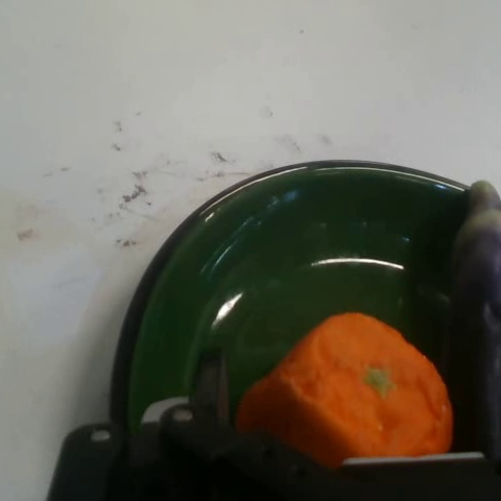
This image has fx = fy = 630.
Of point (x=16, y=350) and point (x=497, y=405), point (x=497, y=405) is higher.
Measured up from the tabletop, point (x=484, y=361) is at thirty-seven millimetres.
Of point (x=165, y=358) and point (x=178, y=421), point (x=165, y=358) is lower.
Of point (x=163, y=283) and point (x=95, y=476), point (x=95, y=476) is higher.
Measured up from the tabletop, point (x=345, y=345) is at fifty millimetres.
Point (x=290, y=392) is forty-five millimetres above the tabletop.
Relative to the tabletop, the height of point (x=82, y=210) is zero millimetres.
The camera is two hundred one millimetres above the tabletop.
